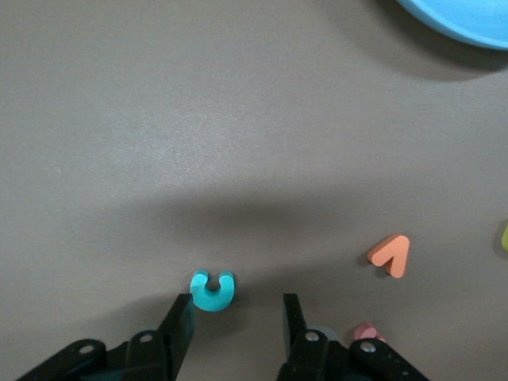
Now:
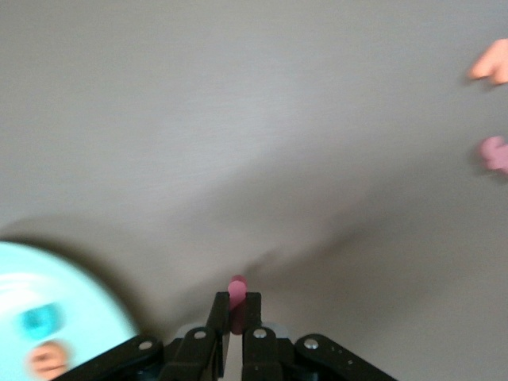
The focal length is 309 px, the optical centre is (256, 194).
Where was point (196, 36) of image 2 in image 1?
[92, 126]
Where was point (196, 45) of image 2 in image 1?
[89, 136]
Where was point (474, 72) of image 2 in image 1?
[370, 259]
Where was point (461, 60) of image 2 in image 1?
[363, 241]
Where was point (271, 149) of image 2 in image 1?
[140, 276]
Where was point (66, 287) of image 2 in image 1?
out of view
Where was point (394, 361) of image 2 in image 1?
out of view
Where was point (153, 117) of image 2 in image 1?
[9, 200]
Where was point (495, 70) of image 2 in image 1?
[388, 261]
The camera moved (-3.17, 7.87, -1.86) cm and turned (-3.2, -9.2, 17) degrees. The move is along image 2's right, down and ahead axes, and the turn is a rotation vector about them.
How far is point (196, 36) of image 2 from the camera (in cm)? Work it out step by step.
Match in image 1: (92, 126)
Lens distortion: small
With the camera's turn undone = (92, 126) rotated by (3.2, 9.2, -17) degrees = (135, 154)
Disparity in y = 154 - 36 = 118 px
Pixels from centre = 154 - 194 = -40 px
Depth = (focal length × move down - pixels from centre × move ahead) / disparity = (309 × 7.87 - (-40) × (-1.86)) / 118 = (2431.83 - 74.4) / 118 = 2357.43 / 118 = 20.0 cm
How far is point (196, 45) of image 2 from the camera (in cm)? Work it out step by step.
Match in image 1: (89, 136)
Lens distortion: small
With the camera's turn undone = (89, 136) rotated by (3.2, 9.2, -17) degrees = (136, 164)
Disparity in y = 164 - 45 = 119 px
Pixels from centre = 164 - 194 = -30 px
Depth = (focal length × move down - pixels from centre × move ahead) / disparity = (309 × 7.87 - (-30) × (-1.86)) / 119 = (2431.83 - 55.8) / 119 = 2376.03 / 119 = 20.0 cm
